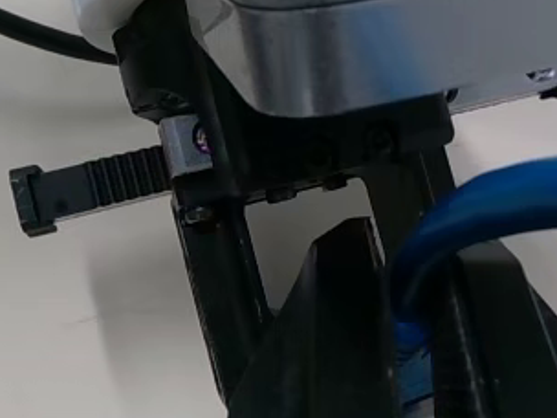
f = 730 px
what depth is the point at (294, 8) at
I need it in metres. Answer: In camera coordinates, the point at (294, 8) has a depth of 0.064m.
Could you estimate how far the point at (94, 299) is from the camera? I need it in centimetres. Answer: In this image, the depth of the point at (94, 299) is roughly 16.9cm.
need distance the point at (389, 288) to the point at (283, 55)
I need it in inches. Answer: Between the point at (389, 288) and the point at (283, 55), the distance is 1.1in.
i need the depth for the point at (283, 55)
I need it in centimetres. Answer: The camera sees the point at (283, 55) at a depth of 6.7cm.
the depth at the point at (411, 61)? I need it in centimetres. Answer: Measured from the camera, the point at (411, 61) is 6.8cm away.
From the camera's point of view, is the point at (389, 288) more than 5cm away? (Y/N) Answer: Y
